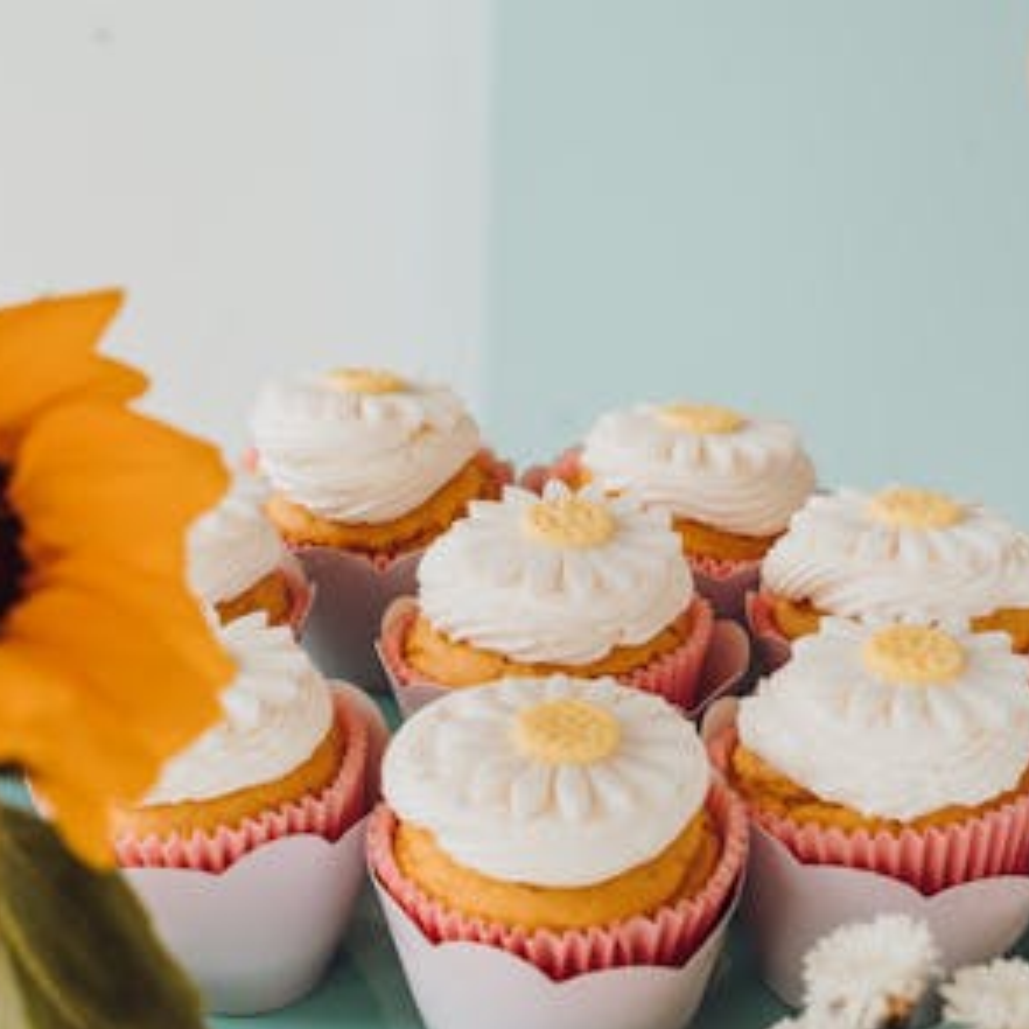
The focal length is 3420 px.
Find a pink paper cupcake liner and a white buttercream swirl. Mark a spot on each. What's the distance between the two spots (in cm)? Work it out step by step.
Pink paper cupcake liner: at (579, 943), depth ≈ 70.4 cm
White buttercream swirl: at (537, 796), depth ≈ 70.4 cm
Gap across the image ≈ 3.1 cm
Depth gap = 70.4 − 70.4 = 0.0 cm
Straight-line distance = √(gap across the image² + depth gap²) = √(3.1² + 0.0²) = 3.1 cm
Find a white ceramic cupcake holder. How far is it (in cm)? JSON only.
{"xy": [869, 894], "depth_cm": 73.2}
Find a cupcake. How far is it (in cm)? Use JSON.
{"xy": [554, 876], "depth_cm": 70.3}
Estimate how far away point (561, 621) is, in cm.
79.2
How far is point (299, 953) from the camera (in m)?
0.73
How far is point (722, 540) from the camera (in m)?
0.89
